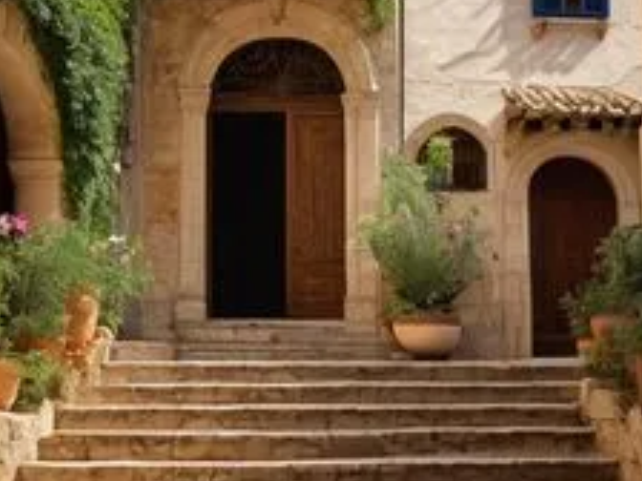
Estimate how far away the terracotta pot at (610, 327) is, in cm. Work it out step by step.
Endpoints: (588, 322), (633, 322)
Real size ≈ 29.8 cm
Size in the image = 633 - 588 = 45 px
Focal length ≈ 1390 px
Depth = focal length × real size / size in the image = 1390 × 29.8 / 45 = 920.5 cm
